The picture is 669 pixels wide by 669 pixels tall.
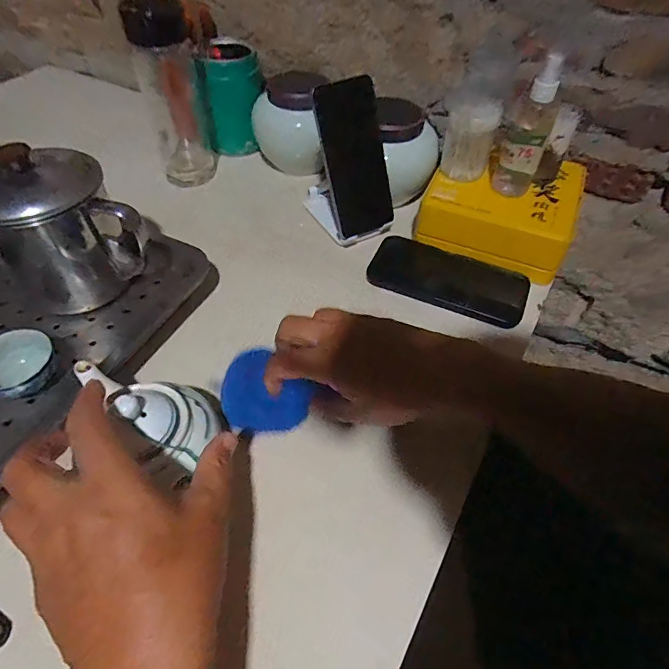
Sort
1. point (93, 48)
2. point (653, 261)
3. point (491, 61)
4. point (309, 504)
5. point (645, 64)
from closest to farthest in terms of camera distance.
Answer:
1. point (309, 504)
2. point (645, 64)
3. point (491, 61)
4. point (653, 261)
5. point (93, 48)

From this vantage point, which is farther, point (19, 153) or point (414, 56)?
point (414, 56)

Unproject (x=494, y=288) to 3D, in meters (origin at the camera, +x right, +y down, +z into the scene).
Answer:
(0.189, -0.054, 0.541)

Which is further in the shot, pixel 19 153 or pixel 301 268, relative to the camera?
pixel 301 268

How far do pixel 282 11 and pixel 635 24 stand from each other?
41.6cm

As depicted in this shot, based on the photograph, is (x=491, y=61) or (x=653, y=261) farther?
(x=653, y=261)

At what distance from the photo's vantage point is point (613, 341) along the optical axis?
0.731m

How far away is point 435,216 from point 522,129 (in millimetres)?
117

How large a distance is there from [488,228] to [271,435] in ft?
1.029

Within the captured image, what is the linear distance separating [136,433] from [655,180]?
63.8 centimetres

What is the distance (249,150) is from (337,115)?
23.6 centimetres

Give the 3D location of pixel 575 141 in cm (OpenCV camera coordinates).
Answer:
(29.8, -23.9, 56.6)

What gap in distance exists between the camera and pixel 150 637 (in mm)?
198

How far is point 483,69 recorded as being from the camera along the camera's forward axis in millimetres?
556

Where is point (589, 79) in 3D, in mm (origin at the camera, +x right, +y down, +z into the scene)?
(289, -289, 520)

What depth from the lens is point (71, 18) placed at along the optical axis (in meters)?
0.770

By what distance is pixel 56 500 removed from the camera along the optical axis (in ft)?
0.765

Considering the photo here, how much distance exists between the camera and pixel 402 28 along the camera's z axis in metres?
0.563

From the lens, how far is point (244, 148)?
663mm

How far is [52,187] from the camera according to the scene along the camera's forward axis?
37.7 centimetres

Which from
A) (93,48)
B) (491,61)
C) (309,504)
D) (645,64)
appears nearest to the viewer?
(309,504)

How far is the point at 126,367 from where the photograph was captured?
425mm

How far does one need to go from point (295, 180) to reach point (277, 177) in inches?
1.17
